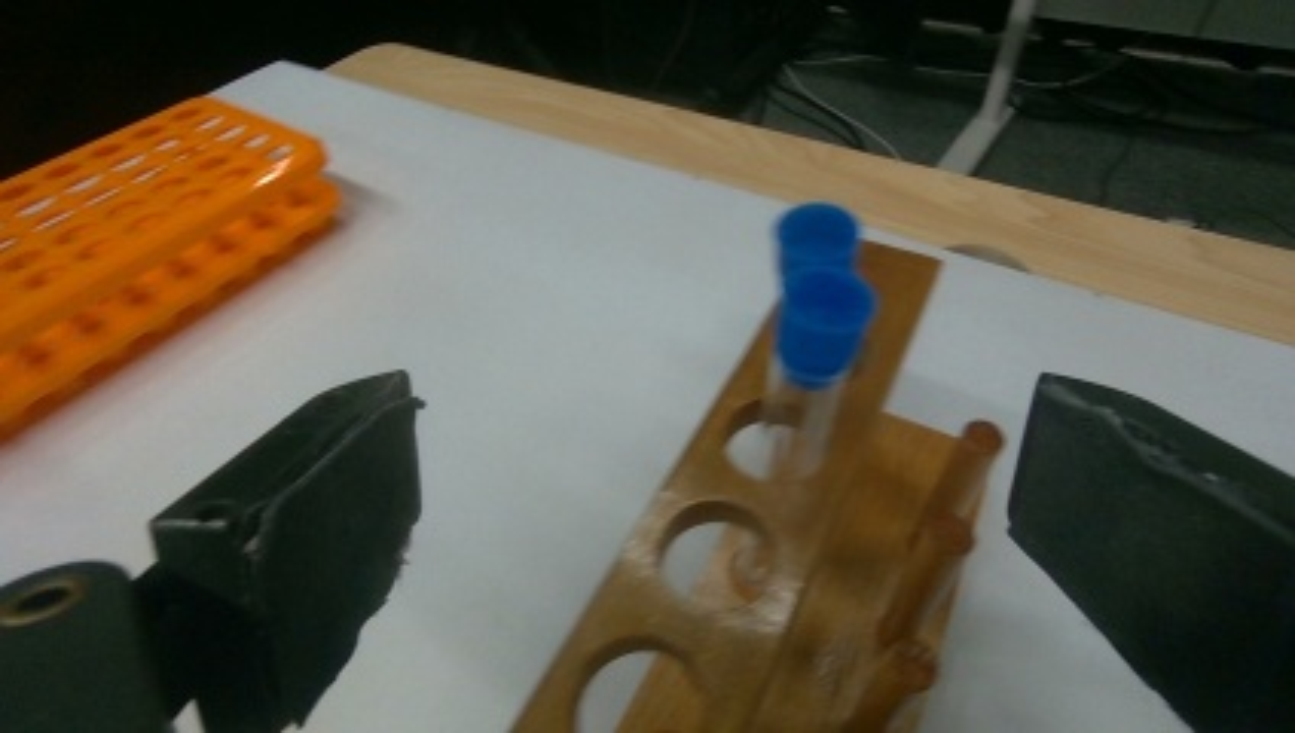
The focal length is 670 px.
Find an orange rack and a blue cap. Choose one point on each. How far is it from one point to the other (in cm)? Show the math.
Orange rack: at (154, 218), depth ≈ 30.6 cm
Blue cap: at (829, 297), depth ≈ 11.7 cm
Gap across the image ≈ 26.6 cm
Depth gap = 30.6 - 11.7 = 18.9 cm
Total distance = sqrt(gap across the image^2 + depth gap^2) = sqrt(26.6^2 + 18.9^2) = 32.6 cm
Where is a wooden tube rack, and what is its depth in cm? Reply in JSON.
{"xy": [774, 664], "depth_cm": 11.6}
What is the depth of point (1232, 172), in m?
1.340
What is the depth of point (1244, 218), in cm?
124.8
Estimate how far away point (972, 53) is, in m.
1.761
